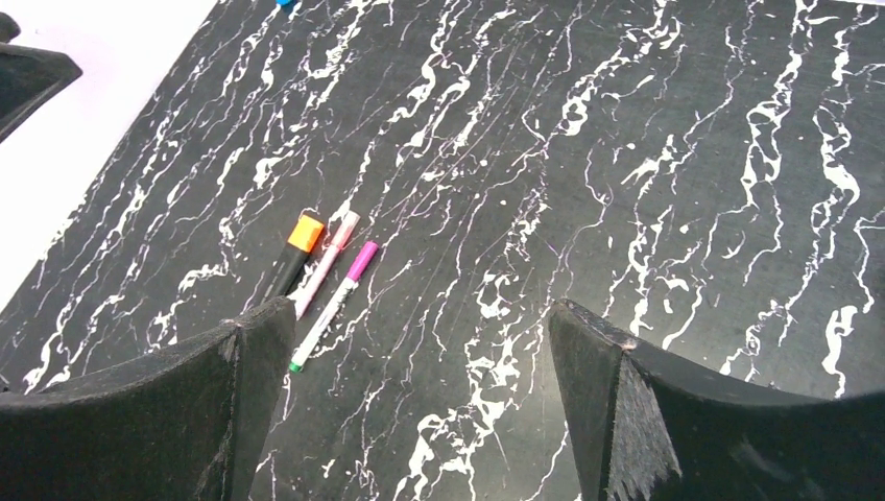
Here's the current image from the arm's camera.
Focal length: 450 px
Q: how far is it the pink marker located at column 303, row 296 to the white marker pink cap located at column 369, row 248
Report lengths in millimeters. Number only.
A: 81
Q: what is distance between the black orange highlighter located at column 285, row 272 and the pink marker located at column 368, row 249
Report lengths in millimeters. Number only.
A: 90
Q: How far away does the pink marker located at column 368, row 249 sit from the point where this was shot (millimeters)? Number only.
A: 436
